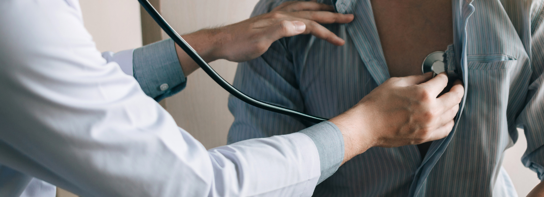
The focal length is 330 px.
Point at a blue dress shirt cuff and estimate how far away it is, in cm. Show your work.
Location: (327, 147)
Edge pixels: (322, 122), (332, 174)
Span in the image = √((332 - 322)² + (174 - 122)²) = 53 px
Actual span ≈ 8.5 cm
Depth = focal length · actual span / span in the image = 330 · 8.5 / 53 = 52.9 cm
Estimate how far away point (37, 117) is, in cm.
37.3
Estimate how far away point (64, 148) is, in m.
0.380
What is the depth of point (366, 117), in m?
0.563
